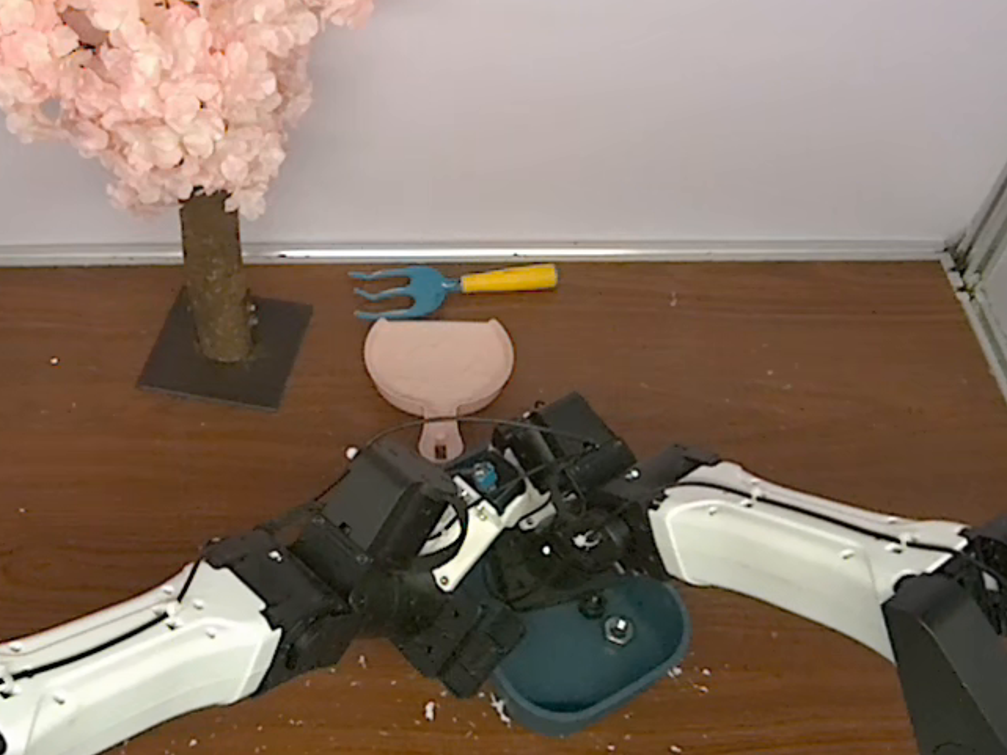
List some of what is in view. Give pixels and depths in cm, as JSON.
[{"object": "blue yellow toy rake", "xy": [417, 294], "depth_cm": 119.3}]
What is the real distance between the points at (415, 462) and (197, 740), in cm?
34.7
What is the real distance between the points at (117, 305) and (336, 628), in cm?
64.3
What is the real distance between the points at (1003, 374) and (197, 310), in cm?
82.7
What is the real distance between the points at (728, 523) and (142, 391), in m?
0.657
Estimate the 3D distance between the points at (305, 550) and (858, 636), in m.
0.301
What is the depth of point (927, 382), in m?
1.126
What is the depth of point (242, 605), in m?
0.598
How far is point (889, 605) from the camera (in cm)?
51.3
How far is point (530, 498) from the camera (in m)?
0.787
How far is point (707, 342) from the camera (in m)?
1.158
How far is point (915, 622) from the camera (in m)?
0.494
